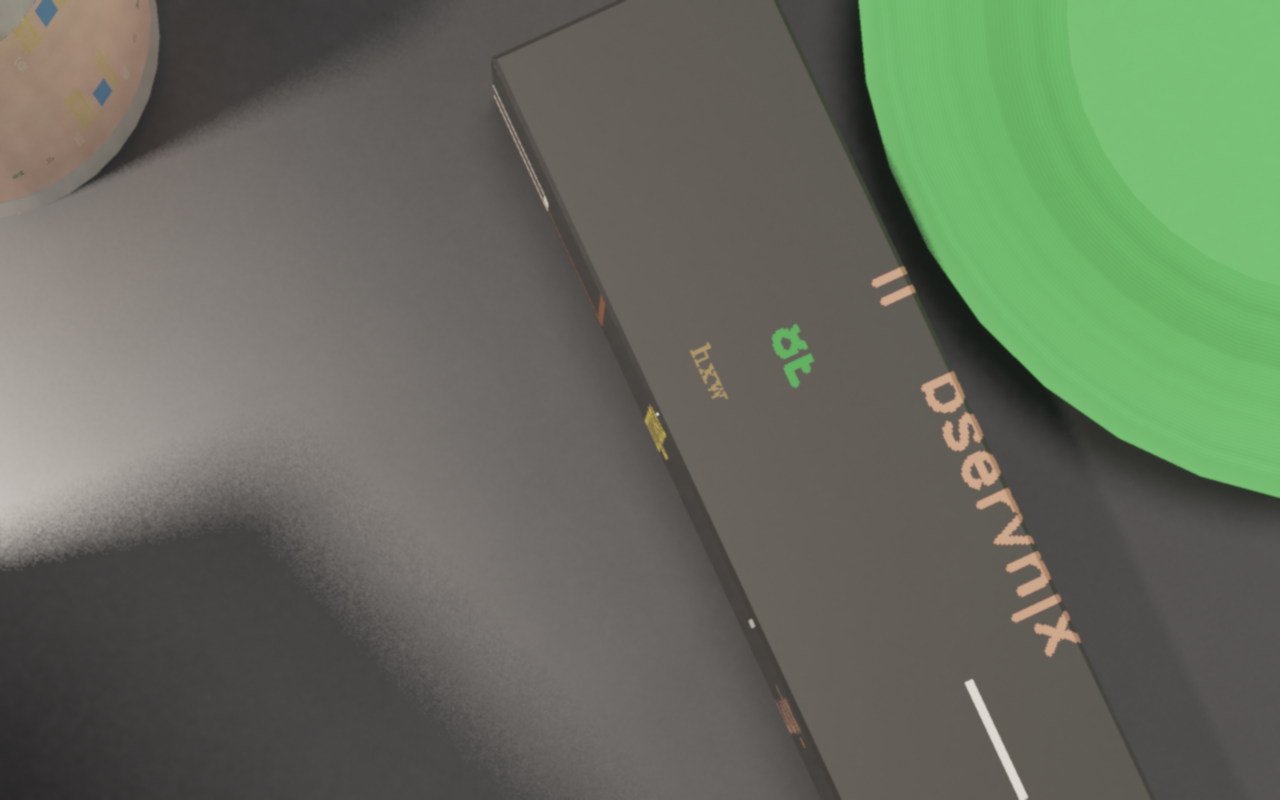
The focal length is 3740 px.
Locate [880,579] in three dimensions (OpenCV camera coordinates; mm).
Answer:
(38, 29, 596)

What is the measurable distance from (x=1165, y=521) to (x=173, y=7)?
0.191m

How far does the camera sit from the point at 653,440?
63.5 cm

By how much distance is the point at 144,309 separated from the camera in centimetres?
63.5

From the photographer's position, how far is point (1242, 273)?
2.086 feet

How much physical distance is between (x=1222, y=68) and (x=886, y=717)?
0.429ft

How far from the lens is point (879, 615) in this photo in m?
0.596

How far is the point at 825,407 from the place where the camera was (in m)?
0.598

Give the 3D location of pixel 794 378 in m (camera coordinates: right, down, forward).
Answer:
(0.025, -0.003, 0.599)

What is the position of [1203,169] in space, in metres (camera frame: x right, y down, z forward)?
(0.096, -0.039, 0.637)

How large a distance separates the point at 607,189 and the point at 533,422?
0.052m

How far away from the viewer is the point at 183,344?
634mm

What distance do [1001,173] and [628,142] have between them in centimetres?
6.7

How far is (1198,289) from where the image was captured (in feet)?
2.075

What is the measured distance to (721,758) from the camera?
2.068ft

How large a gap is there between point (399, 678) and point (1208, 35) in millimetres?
176

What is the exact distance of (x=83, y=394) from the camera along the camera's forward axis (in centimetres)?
63.3

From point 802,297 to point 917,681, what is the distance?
2.52 inches
